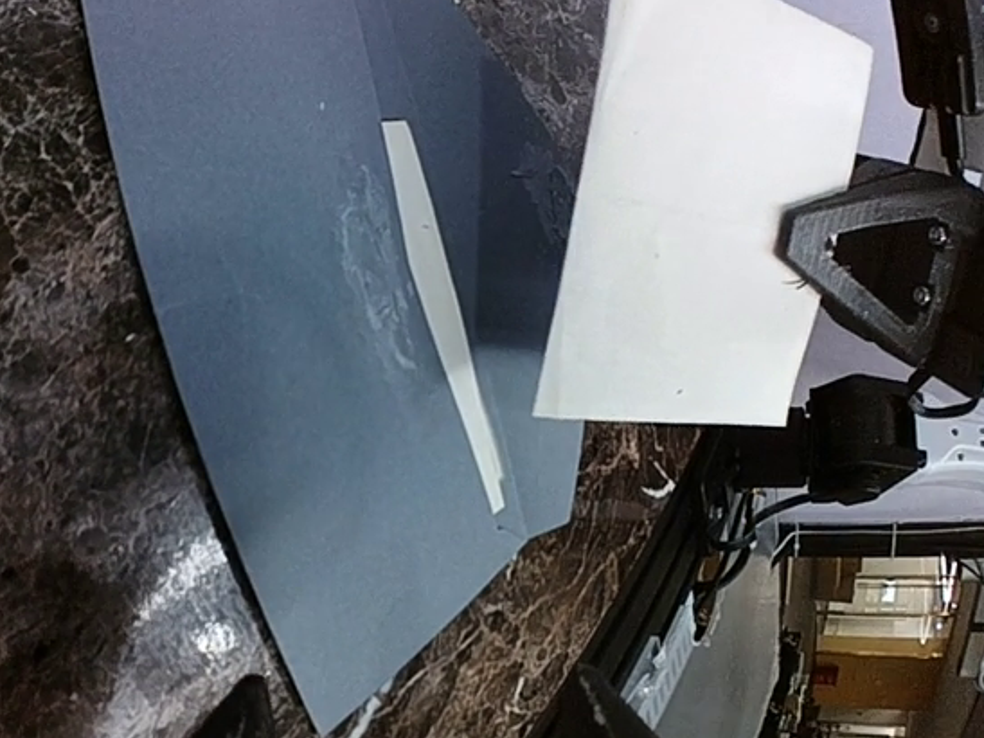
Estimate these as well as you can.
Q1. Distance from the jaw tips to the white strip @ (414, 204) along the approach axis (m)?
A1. 0.127 m forward.

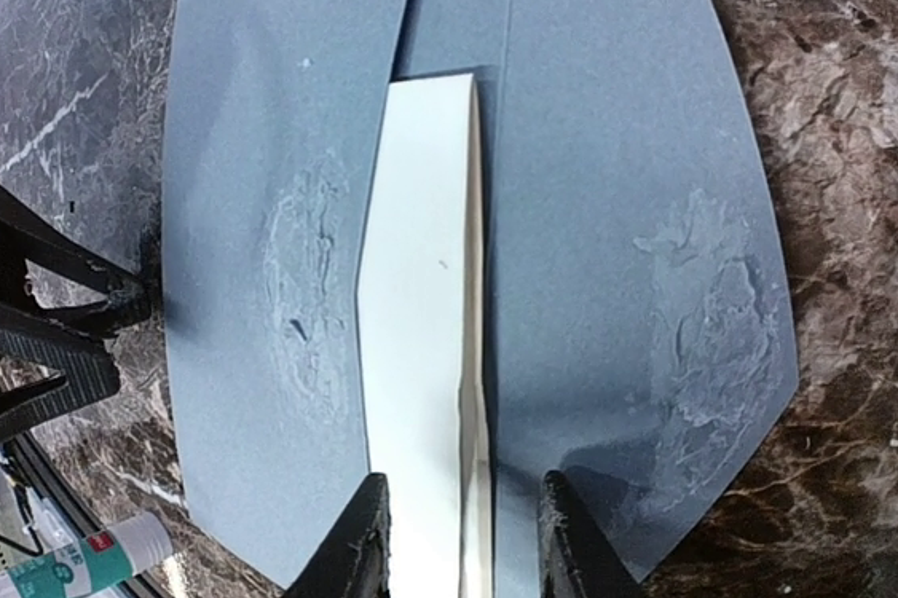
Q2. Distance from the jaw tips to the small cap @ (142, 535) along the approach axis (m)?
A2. 0.040 m forward.

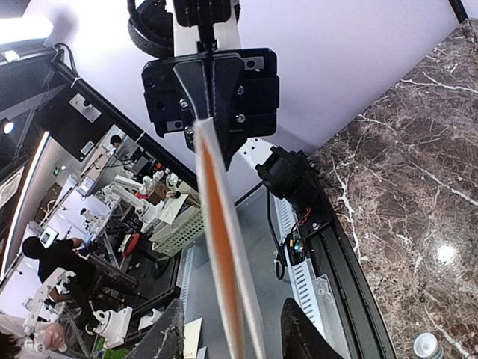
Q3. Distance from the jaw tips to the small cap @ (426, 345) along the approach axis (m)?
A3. 0.011 m forward.

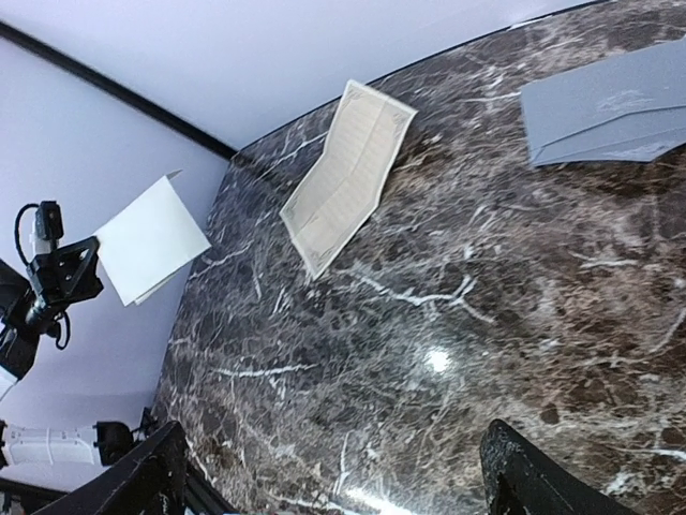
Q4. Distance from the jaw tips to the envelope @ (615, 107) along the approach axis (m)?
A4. 0.232 m forward.

